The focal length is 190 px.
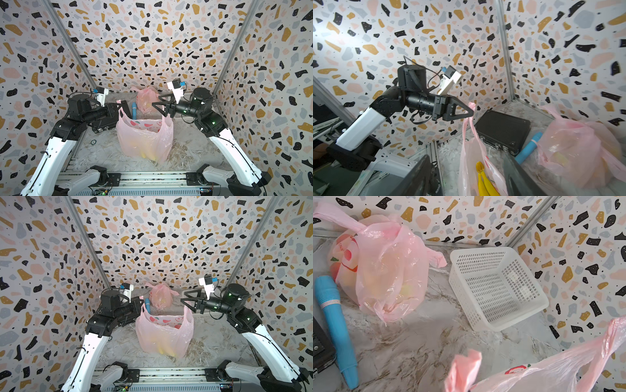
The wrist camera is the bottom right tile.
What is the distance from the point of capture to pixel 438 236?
740 mm

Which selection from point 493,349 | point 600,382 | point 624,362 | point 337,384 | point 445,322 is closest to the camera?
point 337,384

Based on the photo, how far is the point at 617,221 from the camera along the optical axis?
68.5 cm

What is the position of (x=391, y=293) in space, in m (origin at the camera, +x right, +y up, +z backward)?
(-0.159, 0.000, -0.382)

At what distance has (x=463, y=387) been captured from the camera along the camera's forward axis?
8.8 cm

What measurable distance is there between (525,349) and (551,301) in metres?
0.289

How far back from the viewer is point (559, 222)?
0.824 metres

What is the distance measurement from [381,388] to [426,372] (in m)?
0.105

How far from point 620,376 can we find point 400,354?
2.471 feet

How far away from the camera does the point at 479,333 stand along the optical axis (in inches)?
24.23

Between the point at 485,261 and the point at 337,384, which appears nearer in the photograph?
the point at 337,384

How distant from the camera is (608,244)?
70.9 cm

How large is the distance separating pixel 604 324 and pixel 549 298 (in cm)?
21.8

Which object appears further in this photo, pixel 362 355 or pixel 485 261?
pixel 485 261

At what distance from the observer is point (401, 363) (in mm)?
446

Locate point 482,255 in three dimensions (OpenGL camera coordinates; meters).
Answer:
(0.044, 0.130, -0.690)

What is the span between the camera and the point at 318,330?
0.342m

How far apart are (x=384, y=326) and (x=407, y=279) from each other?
5.54 inches

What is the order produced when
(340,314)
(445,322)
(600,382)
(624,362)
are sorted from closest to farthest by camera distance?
(340,314) < (445,322) < (624,362) < (600,382)

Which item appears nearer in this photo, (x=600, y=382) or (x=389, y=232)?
(x=389, y=232)

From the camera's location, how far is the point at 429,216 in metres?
0.644

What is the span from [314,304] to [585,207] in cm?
91.6

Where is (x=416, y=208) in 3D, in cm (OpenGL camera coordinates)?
(-16.8, 25.2, -59.8)
